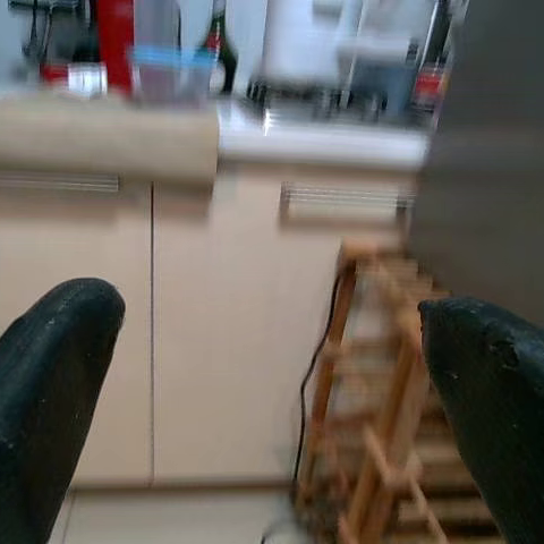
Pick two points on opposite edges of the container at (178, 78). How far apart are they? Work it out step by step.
Real span ≈ 11.6 cm
Opposite edges: (133, 74), (209, 81)
Span in pixels = √((209 - 133)² + (81 - 74)²) = 76 px
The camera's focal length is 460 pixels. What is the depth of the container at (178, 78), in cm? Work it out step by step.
Distance = focal length · real span / span in pixels = 460 · 11.6 / 76 = 70.2 cm
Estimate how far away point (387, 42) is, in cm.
90.5
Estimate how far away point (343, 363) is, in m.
0.778
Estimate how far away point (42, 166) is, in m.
0.597
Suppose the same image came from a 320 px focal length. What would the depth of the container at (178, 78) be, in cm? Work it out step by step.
Distance = focal length · real span / span in pixels = 320 · 11.6 / 76 = 48.8 cm
